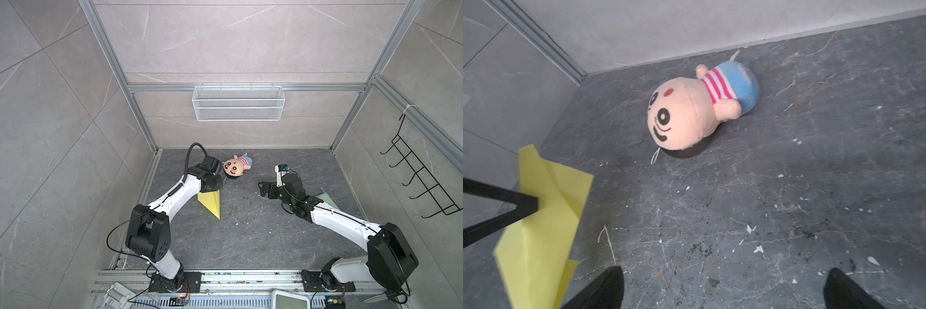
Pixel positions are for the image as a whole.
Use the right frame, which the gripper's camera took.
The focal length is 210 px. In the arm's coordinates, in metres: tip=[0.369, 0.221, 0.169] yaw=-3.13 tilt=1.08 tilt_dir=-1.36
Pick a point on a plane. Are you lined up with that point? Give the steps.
Plane: pixel (541, 228)
Where the gripper would land, going straight down: (773, 290)
Gap right in the image ≈ -0.236 m
Gap up in the image ≈ 0.057 m
Image right, in the arm's axes = (cos(yaw), sin(yaw)) = (cos(-3.13), sin(-3.13)) = (-1.000, -0.012)
Image up, in the arm's axes = (-sin(yaw), cos(yaw)) = (0.012, -1.000)
Move = gap right × image right + gap up × image up = -0.236 × (-1.000, -0.012) + 0.057 × (0.012, -1.000) = (0.237, -0.054) m
New position = tip + move = (0.369, 0.221) + (0.237, -0.054) = (0.606, 0.167) m
Distance to move = √(0.237² + (-0.054)²) = 0.243 m
Lined up (within 0.02 m)? 0.243 ≥ 0.02, so no
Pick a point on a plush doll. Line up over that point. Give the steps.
Plush doll: pixel (691, 112)
Where the gripper would land, going straight down: (773, 290)
Gap right in the image ≈ -0.071 m
Gap up in the image ≈ 0.186 m
Image right, in the arm's axes = (cos(yaw), sin(yaw)) = (cos(-3.13), sin(-3.13)) = (-1.000, -0.012)
Image up, in the arm's axes = (-sin(yaw), cos(yaw)) = (0.012, -1.000)
Move = gap right × image right + gap up × image up = -0.071 × (-1.000, -0.012) + 0.186 × (0.012, -1.000) = (0.073, -0.185) m
New position = tip + move = (0.369, 0.221) + (0.073, -0.185) = (0.442, 0.036) m
Distance to move = √(0.073² + (-0.185)²) = 0.199 m
Lined up before moving (within 0.02 m)? 0.199 ≥ 0.02, so no
